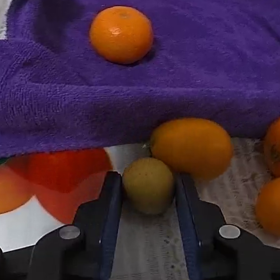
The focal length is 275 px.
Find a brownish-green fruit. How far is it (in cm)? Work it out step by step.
Pixel: (148, 194)
Opposite edges: (125, 192), (173, 180)
Span in pixels = √((173 − 125)² + (192 − 180)²) = 49 px
Actual span ≈ 2.1 cm
Depth = focal length × actual span / span in pixels = 275 × 2.1 / 49 = 11.8 cm
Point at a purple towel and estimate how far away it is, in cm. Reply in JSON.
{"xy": [197, 34], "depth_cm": 22.9}
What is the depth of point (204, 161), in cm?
12.3
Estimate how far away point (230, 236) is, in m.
0.073
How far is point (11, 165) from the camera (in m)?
0.121
